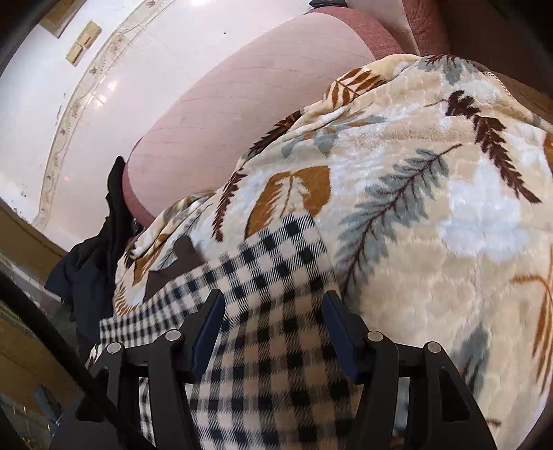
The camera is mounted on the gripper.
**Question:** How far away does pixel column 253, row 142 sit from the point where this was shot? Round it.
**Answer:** I'd estimate 39 cm.

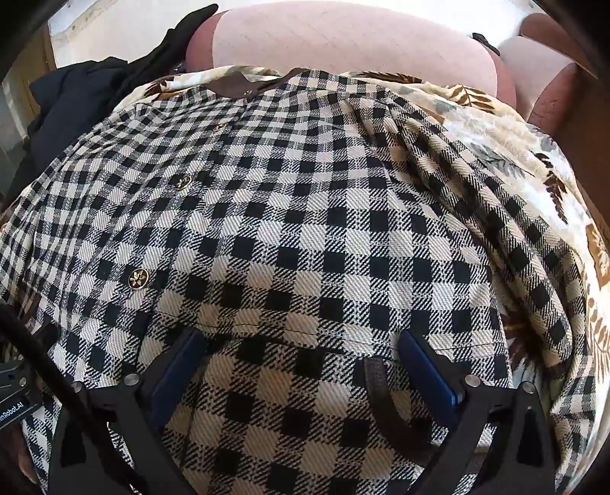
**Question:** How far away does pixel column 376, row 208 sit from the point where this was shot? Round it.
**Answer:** I'd estimate 14 cm.

